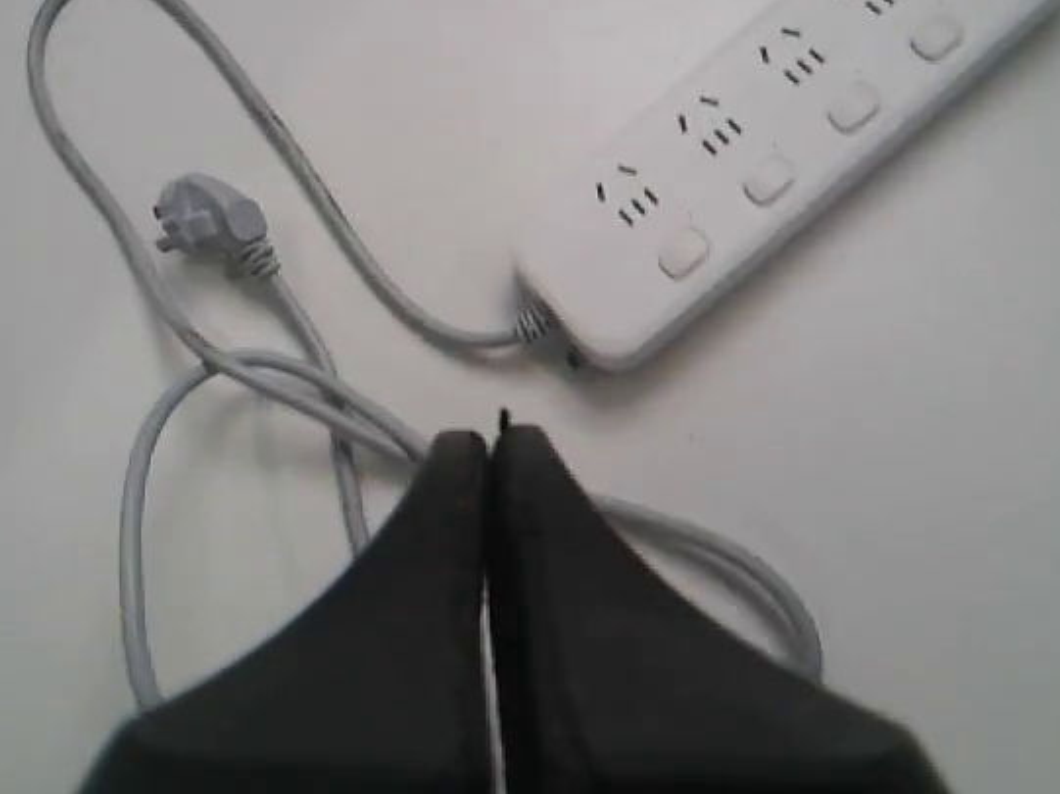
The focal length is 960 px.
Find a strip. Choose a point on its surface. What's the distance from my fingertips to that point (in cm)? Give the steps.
Where the fingertips would meet: at (495, 537), depth ~ 12.0 cm
Strip: at (800, 108), depth ~ 36.8 cm
Ahead = object depth - fingertip depth = 36.8 - 12.0 = 24.8 cm
Right of the fingertips ~ 11.9 cm
Down from the fingertips ~ -9.7 cm
Distance = sqrt(ahead**2 + right**2 + down**2) = sqrt(24.8**2 + 11.9**2 + (-9.7)**2) = 29.2 cm
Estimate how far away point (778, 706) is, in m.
0.060
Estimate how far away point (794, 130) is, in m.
0.366
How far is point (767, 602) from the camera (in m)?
0.345
